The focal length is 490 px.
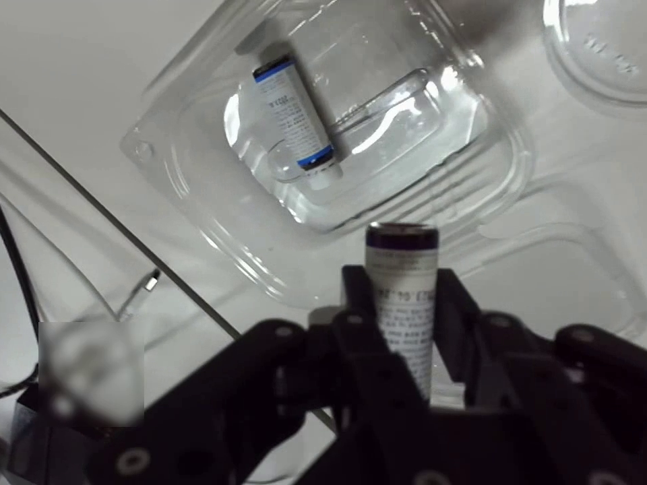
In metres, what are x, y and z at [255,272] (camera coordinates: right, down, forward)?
(-0.055, 0.024, 0.394)

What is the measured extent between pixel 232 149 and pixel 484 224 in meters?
0.177

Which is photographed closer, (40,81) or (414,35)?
(414,35)

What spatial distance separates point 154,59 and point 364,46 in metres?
0.135

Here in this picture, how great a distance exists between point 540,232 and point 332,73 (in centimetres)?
16.9

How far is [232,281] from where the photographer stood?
0.405 m

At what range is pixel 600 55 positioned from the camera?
0.869 ft

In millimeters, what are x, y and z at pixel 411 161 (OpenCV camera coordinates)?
(56, -52, 318)

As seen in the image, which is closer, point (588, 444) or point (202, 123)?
point (588, 444)

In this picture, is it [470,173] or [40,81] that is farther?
[40,81]

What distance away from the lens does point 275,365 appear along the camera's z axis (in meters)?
0.108

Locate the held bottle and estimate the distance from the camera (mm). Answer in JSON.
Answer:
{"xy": [403, 269], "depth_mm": 152}

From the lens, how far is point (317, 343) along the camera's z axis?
12.6cm

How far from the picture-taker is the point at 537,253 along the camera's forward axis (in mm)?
337

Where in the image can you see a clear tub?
(395, 175)

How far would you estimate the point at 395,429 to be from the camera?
0.265 feet

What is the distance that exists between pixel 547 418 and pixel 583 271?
286mm

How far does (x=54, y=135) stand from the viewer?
362 millimetres

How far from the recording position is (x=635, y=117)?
0.278 metres
